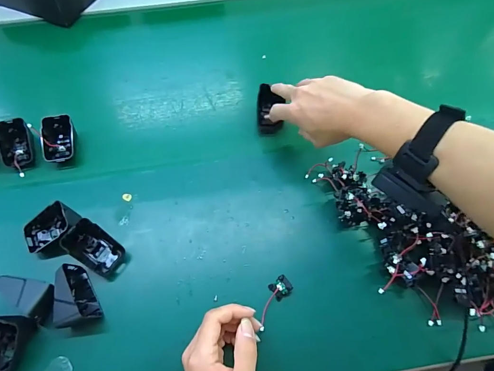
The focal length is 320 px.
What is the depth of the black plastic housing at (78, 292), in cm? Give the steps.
Edge pixels: (67, 263), (67, 327)
Real size ≈ 7.3 cm
Apparent size = 327 − 263 = 64 px
Depth = focal length × real size / apparent size = 320 × 7.3 / 64 = 36.5 cm
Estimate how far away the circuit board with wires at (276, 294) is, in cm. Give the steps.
Edge pixels: (291, 284), (258, 330)
Real size ≈ 6.7 cm
Apparent size = √((291 − 258)² + (330 − 284)²) = 57 px
Depth = focal length × real size / apparent size = 320 × 6.7 / 57 = 37.6 cm
